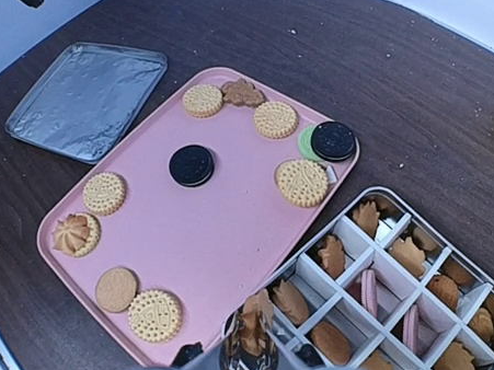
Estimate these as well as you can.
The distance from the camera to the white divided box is 0.269 m.
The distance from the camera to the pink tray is 0.337 m.
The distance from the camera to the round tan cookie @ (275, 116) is 0.402 m.
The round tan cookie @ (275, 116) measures 0.047 m across.
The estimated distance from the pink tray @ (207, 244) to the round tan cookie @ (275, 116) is 0.157 m.
